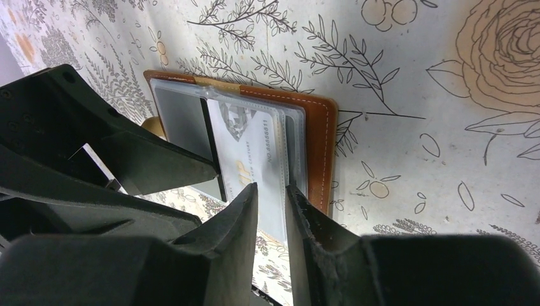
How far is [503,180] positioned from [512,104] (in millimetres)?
28

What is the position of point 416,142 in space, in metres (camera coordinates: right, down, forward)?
(0.058, -0.005, 0.109)

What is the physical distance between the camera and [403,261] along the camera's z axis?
0.03m

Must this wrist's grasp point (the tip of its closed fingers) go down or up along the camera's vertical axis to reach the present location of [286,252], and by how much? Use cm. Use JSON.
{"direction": "down", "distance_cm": 5.6}

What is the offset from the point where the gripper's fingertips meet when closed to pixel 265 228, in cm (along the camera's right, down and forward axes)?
(-0.4, 3.2, 4.2)

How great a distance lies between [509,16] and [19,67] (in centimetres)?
75.5

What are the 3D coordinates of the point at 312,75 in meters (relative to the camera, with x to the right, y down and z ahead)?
(0.018, -0.037, 0.125)

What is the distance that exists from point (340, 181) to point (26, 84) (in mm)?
187

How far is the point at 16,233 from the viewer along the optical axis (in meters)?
0.13

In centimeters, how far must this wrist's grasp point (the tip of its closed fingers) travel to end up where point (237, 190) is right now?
4.8

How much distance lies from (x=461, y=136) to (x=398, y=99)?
0.03 m

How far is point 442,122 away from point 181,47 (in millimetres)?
154

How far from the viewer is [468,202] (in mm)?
107

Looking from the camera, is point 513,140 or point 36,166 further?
point 36,166

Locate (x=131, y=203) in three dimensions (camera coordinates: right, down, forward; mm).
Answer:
(-72, 24, 140)

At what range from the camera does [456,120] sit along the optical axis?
0.318 feet

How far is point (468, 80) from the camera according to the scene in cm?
8.9

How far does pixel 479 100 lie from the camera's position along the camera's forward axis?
0.09 meters

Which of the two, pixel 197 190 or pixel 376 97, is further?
pixel 197 190

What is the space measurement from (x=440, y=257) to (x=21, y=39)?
0.59m

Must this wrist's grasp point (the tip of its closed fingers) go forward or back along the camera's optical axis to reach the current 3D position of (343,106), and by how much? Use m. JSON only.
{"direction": "back", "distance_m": 0.027}

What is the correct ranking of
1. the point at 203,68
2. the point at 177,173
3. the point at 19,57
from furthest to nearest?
the point at 19,57, the point at 177,173, the point at 203,68

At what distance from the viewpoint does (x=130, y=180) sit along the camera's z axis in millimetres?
198

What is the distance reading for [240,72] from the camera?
0.503ft

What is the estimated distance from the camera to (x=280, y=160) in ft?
0.48

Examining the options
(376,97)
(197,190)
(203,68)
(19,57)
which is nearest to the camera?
(376,97)
